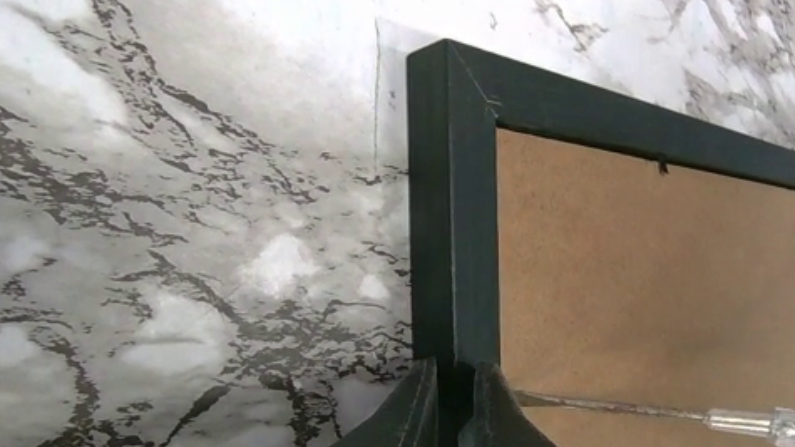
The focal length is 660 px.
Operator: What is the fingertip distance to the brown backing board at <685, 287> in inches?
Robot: Approx. 4 inches.
